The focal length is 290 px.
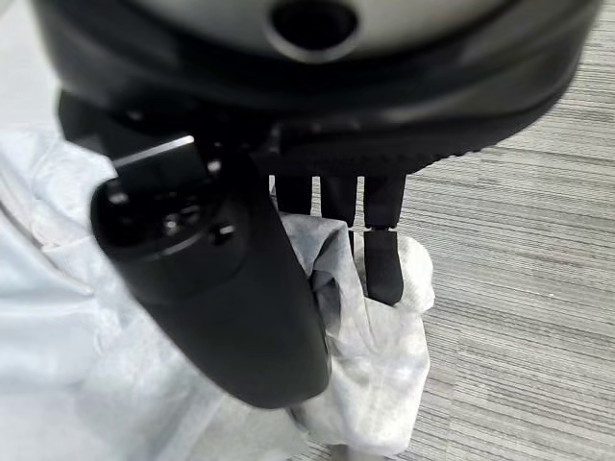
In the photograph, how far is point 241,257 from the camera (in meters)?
0.064

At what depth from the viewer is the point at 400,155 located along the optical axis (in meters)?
0.064

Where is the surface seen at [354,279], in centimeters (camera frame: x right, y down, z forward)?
(1.8, 1.4, 10.8)

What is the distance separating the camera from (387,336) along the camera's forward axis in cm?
11.5

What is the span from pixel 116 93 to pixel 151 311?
0.046 metres

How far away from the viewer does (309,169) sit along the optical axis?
0.072 meters

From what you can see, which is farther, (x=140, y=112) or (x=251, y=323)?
(x=251, y=323)

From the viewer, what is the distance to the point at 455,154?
0.213ft

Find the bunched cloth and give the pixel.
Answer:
(374, 385)

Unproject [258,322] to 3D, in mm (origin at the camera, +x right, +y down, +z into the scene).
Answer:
(-13, 21, 75)

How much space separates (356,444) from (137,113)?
0.463 ft

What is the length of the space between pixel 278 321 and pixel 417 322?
0.069 meters

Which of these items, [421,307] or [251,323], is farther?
[421,307]

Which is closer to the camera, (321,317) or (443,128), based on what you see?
(443,128)

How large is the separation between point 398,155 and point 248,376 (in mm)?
73

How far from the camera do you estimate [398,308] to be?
0.387 ft

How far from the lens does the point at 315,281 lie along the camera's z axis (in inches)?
4.25

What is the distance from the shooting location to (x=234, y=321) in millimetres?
72
